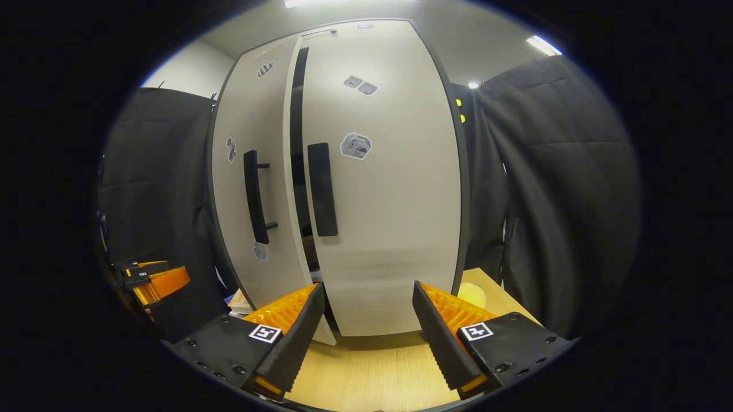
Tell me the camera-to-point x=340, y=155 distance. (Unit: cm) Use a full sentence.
Relative to the camera, point x=340, y=155 sits at a depth of 24.9 cm.
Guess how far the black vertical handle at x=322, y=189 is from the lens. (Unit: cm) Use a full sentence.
The black vertical handle at x=322, y=189 has a depth from the camera of 25.1 cm.
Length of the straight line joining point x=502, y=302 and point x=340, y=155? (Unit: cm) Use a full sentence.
The vector from point x=502, y=302 to point x=340, y=155 has a length of 76.6 cm.
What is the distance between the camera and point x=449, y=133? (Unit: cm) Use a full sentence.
The estimated depth of point x=449, y=133 from the camera is 24.8 cm.
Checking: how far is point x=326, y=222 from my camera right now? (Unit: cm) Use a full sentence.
The depth of point x=326, y=222 is 26.0 cm.
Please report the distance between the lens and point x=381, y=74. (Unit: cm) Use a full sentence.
Relative to the camera, point x=381, y=74 sits at a depth of 22.3 cm.
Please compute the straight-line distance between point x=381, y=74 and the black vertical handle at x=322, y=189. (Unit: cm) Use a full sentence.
Point x=381, y=74 and the black vertical handle at x=322, y=189 are 24.0 cm apart.
